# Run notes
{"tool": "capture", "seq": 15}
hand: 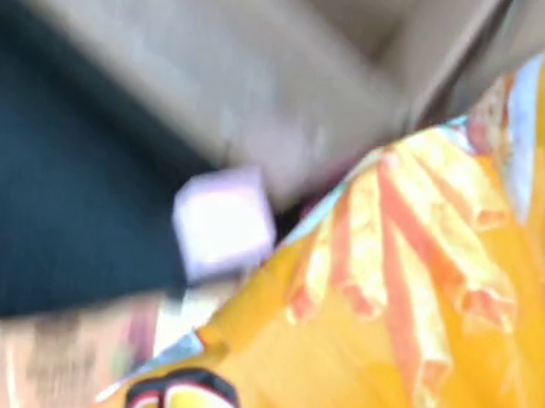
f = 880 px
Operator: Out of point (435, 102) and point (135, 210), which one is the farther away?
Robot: point (135, 210)
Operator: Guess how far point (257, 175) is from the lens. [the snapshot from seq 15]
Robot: around 44 centimetres
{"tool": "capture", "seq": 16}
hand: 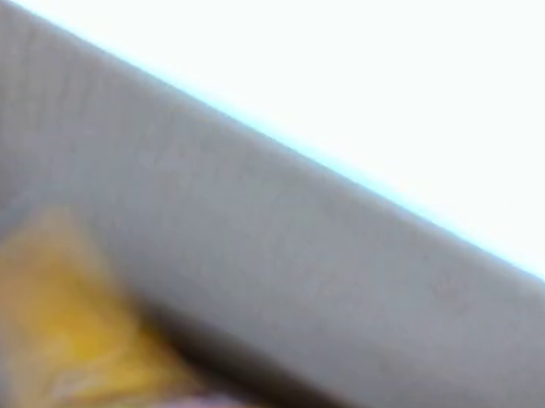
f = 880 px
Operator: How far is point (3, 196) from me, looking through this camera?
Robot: around 40 centimetres
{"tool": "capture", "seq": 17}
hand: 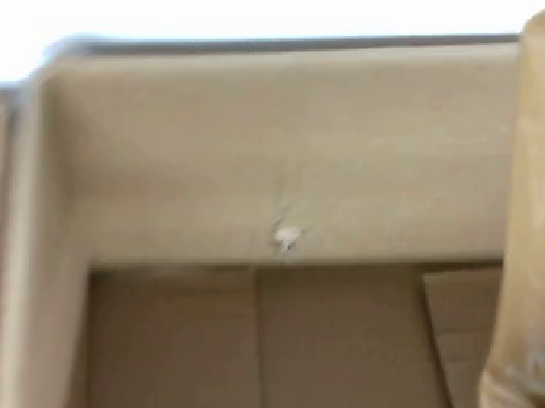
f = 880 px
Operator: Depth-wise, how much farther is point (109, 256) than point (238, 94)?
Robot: around 9 centimetres
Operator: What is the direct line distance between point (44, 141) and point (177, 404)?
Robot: around 15 centimetres
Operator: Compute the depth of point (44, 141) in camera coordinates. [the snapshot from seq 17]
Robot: around 31 centimetres
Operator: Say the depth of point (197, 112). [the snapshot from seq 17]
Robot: around 34 centimetres
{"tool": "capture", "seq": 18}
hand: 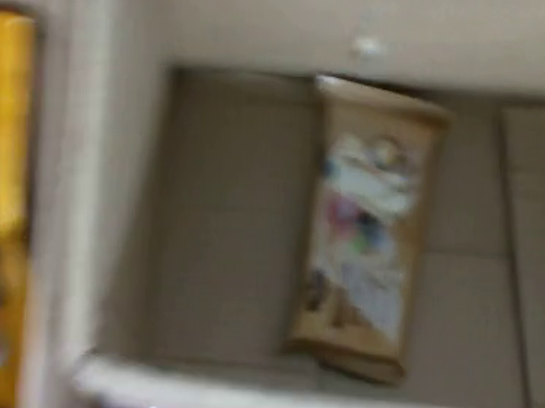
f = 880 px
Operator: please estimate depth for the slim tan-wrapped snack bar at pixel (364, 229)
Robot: around 45 centimetres
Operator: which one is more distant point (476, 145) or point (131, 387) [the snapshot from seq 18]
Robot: point (476, 145)
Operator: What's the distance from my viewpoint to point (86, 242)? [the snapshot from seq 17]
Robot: around 40 centimetres
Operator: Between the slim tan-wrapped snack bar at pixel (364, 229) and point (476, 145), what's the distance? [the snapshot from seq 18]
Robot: around 8 centimetres
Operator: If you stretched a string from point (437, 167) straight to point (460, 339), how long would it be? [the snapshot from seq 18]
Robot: around 9 centimetres
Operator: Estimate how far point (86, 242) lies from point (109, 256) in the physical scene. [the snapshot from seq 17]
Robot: around 2 centimetres
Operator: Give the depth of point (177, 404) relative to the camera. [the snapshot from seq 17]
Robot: around 40 centimetres
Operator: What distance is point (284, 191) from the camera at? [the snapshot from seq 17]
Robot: around 39 centimetres
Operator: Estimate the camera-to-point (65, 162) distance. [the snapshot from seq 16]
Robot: around 37 centimetres
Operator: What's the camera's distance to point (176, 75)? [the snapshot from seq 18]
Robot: around 47 centimetres
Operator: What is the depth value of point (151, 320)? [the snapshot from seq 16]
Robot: around 43 centimetres
